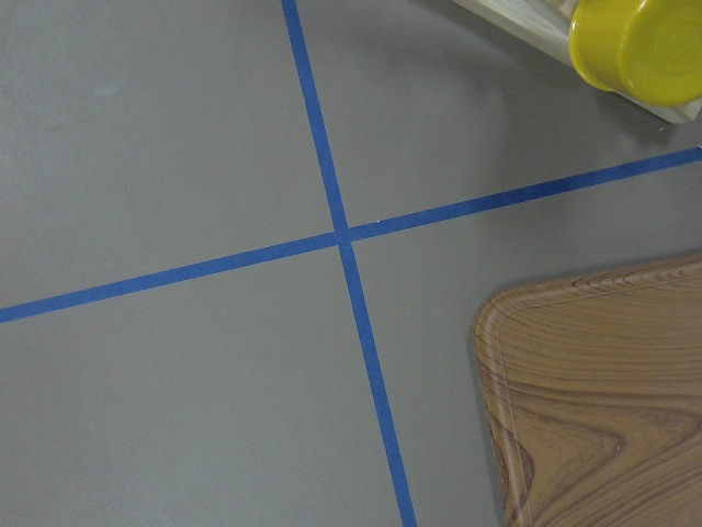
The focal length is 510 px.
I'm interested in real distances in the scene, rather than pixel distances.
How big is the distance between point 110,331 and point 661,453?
1.293 feet

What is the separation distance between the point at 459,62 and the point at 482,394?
237mm

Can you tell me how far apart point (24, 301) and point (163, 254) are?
107 mm

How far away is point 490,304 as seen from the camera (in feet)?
1.157

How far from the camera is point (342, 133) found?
36.4 cm

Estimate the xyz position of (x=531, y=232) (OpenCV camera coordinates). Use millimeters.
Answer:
(128, -24, 362)

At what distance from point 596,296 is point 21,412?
16.32 inches

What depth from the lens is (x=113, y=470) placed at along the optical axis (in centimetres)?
36.6

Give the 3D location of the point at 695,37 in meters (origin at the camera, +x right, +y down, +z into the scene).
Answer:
(0.178, -0.118, 0.261)

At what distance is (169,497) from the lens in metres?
0.365

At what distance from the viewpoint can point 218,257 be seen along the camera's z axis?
14.37 inches

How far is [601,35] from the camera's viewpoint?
283mm

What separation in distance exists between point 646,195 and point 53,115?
429mm

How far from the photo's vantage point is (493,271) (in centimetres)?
36.3

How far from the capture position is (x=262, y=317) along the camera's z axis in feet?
1.196

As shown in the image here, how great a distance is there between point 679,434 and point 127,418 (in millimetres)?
385

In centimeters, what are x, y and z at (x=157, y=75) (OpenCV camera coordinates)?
(-13.9, -13.7, 36.5)

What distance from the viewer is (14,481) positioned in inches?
14.43
